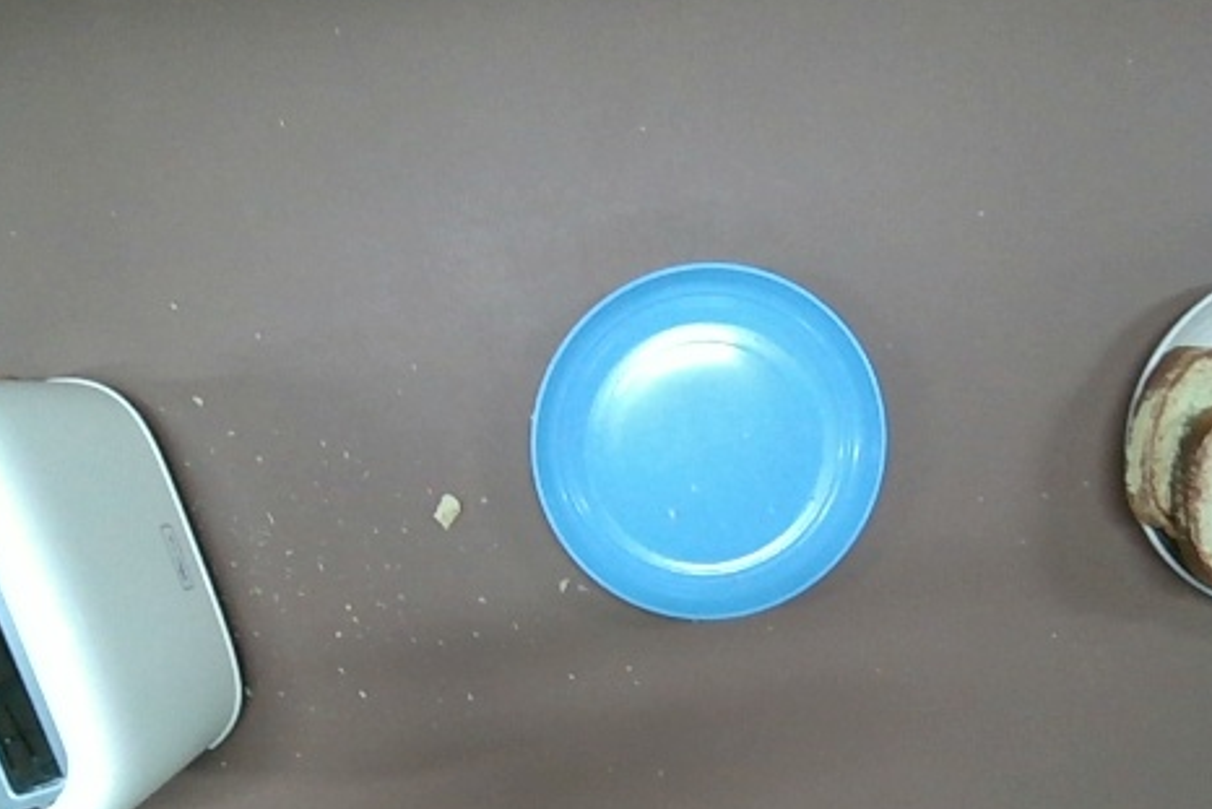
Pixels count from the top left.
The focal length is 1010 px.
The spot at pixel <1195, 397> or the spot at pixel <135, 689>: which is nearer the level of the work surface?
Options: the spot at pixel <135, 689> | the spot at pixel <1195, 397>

the spot at pixel <1195, 397>

